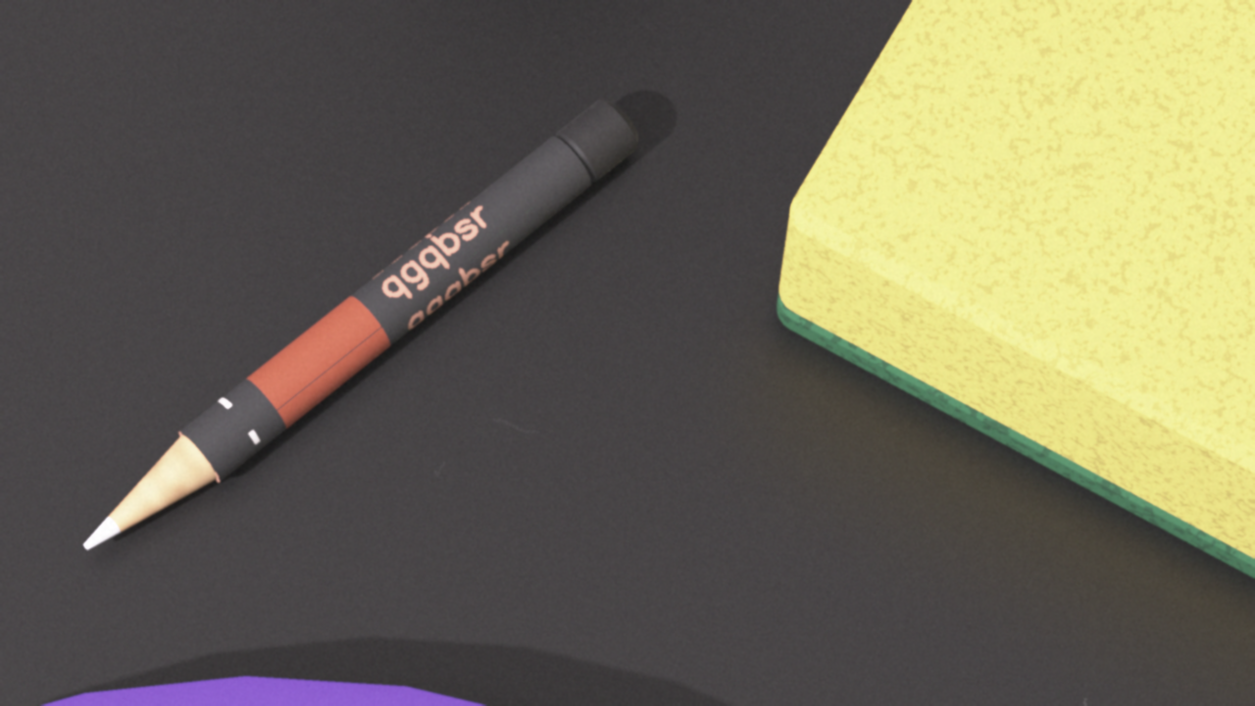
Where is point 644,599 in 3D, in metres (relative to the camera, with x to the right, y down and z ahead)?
(0.002, 0.033, 0.542)

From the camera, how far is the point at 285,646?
0.539 meters

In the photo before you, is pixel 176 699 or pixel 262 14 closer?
pixel 176 699

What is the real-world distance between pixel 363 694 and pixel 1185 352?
114 millimetres

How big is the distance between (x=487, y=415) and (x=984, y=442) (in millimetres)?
68

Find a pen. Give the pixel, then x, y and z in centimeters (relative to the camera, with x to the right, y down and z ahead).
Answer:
(381, 312), at (-3.3, -0.5, 54.6)

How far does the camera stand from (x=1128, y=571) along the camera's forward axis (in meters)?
0.544

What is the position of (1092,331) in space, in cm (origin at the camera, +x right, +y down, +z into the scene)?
(5.9, -0.3, 51.5)

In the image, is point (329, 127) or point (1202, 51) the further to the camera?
point (329, 127)

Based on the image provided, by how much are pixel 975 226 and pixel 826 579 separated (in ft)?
0.181

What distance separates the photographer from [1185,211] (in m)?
0.521

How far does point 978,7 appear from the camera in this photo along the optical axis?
530mm

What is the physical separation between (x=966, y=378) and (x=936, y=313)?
17 millimetres

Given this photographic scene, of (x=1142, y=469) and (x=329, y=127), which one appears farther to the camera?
(x=329, y=127)

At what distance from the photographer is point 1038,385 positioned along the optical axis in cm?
52.4

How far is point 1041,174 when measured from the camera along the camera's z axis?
0.522m

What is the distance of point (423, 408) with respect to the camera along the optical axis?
550 mm

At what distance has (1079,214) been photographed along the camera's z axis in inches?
20.50
